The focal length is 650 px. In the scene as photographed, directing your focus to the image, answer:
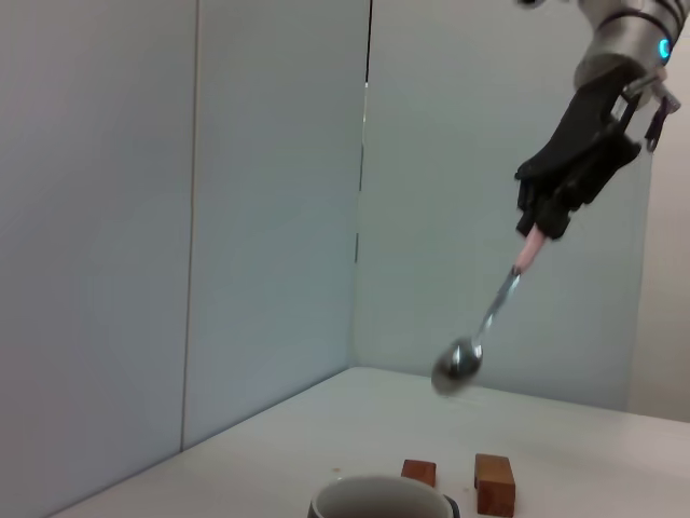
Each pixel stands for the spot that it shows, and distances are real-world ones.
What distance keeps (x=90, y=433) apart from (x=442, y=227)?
1.900 ft

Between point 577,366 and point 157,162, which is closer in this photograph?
point 157,162

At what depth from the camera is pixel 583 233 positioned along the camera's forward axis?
89.7 cm

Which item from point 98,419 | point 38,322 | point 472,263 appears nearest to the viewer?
point 38,322

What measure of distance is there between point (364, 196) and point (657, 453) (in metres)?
0.51

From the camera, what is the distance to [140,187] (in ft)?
1.86

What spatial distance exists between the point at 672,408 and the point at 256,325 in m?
2.15

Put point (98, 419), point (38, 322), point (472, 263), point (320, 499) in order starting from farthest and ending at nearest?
point (472, 263), point (98, 419), point (38, 322), point (320, 499)

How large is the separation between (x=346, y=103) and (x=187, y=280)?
0.41m

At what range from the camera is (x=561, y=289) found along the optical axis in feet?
2.99

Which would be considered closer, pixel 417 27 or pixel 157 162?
pixel 157 162

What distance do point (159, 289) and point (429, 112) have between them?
0.52m

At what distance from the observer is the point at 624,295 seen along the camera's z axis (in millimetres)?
886

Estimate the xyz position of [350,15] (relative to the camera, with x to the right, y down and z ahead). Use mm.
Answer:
(18, -339, 911)

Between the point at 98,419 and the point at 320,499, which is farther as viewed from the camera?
the point at 98,419

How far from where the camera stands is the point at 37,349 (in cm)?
48.7

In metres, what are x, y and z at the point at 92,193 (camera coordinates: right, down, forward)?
(-0.193, -0.053, 0.520)

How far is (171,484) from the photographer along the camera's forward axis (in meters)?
0.58

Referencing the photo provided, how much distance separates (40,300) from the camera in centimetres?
48.6

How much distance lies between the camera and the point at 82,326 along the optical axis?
52.4 cm

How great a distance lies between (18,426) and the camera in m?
0.48

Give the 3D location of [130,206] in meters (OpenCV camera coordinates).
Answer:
(-0.175, -0.047, 0.560)

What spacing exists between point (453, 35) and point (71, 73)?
598mm
